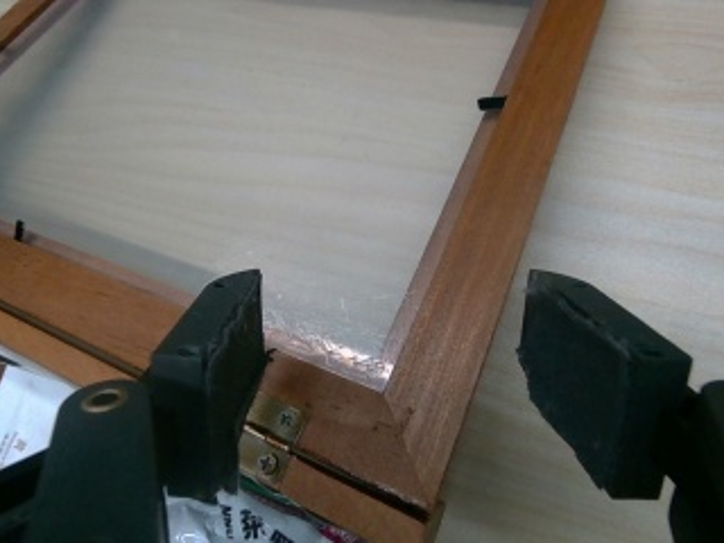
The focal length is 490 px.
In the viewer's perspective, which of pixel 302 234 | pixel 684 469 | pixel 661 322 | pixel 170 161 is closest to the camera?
pixel 684 469

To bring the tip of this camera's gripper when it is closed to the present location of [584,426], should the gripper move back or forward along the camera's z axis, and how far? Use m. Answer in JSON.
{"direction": "back", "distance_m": 0.036}

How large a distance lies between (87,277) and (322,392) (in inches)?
3.10

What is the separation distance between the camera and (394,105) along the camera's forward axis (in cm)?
19.0

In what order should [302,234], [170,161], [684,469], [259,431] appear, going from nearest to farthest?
[684,469] < [259,431] < [302,234] < [170,161]

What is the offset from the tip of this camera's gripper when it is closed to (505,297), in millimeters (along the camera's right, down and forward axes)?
(27, 0, 1)

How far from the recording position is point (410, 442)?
100mm

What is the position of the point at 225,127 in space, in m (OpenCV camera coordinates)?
(-0.058, -0.061, 0.206)

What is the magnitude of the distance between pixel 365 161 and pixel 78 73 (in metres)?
0.17

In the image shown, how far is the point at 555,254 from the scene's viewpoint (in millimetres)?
156

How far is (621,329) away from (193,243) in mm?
157

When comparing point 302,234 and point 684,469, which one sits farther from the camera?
point 302,234

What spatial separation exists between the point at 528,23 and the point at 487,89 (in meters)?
0.03

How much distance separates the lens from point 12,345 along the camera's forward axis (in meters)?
0.13

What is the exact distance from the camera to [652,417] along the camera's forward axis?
6.8cm

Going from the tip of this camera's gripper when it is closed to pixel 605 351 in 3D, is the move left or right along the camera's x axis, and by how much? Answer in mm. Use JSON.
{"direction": "right", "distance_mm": 29}

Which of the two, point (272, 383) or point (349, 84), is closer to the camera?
point (272, 383)

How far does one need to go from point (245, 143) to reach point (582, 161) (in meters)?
0.13

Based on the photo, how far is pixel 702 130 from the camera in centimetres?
15.8

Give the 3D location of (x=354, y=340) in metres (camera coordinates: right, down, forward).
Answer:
(-0.003, 0.022, 0.161)

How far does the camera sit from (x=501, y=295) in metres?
0.11

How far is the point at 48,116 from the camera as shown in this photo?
0.776 feet

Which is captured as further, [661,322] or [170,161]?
[170,161]

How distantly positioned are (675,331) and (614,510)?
0.171 ft

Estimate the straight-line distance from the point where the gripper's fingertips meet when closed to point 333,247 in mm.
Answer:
65

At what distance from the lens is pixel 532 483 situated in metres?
0.14

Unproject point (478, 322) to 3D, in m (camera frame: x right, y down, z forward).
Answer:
(0.026, 0.011, 0.111)
